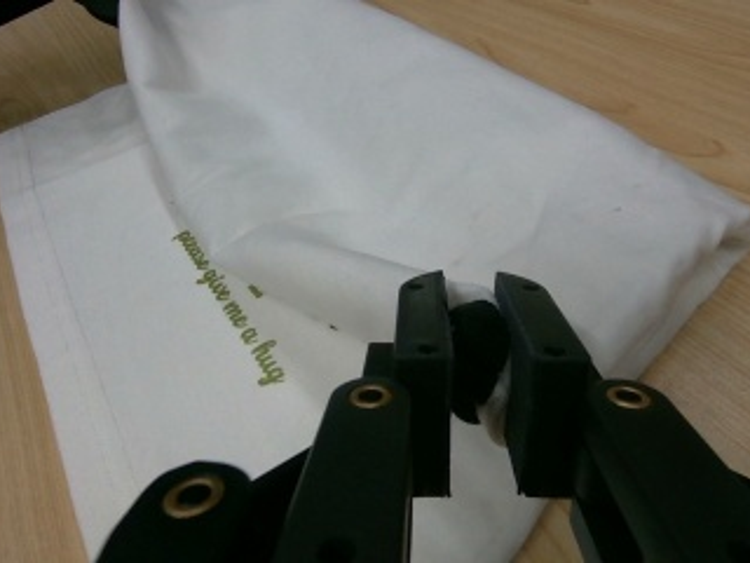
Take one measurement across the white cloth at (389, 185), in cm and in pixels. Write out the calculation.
True span ≈ 24.9 cm
Edges: (23, 305), (601, 117)
Span in the image = √((601 − 23)² + (305 − 117)²) = 608 px
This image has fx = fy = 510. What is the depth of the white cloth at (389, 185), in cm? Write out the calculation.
Distance = focal length × true span / span in the image = 510 × 24.9 / 608 = 20.9 cm
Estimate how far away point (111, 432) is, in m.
0.171
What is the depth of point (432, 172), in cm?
18.8
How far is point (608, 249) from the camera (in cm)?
14.1
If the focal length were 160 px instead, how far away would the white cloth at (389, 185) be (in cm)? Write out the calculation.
Distance = focal length × true span / span in the image = 160 × 24.9 / 608 = 6.6 cm
